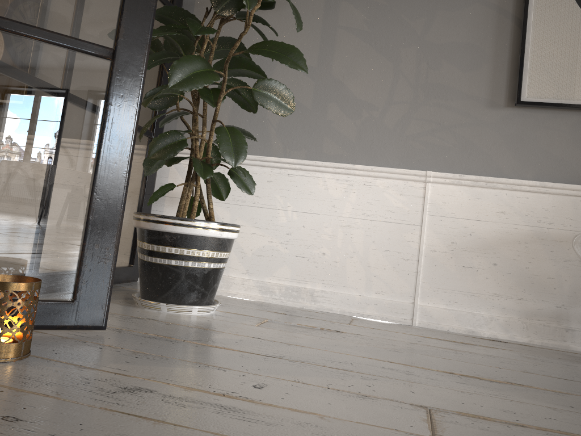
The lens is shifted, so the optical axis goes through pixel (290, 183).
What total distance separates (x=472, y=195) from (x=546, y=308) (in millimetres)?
487

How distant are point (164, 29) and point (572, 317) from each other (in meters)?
1.76

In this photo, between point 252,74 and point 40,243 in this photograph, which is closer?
point 40,243

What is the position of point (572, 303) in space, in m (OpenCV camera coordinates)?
(1.03, 0.44, 1.83)

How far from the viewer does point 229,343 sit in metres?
1.24

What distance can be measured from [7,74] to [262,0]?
87 cm

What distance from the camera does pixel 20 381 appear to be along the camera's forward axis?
2.65ft

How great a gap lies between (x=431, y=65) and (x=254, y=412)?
1.63m

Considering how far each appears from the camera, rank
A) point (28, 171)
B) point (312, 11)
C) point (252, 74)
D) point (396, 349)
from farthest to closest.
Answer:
1. point (312, 11)
2. point (252, 74)
3. point (396, 349)
4. point (28, 171)

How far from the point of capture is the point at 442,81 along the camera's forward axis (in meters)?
2.03

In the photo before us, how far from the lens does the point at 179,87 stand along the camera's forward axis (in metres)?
1.36

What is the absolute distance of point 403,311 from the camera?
6.36 ft

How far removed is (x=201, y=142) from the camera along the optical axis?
5.80 feet

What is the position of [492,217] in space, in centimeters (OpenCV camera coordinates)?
(77, 13, 192)

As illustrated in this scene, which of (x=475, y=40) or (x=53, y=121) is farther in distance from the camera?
(x=475, y=40)

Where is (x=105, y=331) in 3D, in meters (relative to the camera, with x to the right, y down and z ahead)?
(-0.45, 0.36, 1.21)

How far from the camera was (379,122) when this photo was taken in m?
2.06

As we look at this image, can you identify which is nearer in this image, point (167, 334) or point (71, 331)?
point (71, 331)

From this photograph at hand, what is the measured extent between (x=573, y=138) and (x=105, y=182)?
1.68m

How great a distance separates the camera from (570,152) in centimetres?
190

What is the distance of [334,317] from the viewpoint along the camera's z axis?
188 cm

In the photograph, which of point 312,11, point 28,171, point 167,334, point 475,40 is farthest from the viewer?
point 312,11

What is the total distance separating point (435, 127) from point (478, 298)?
26.9 inches
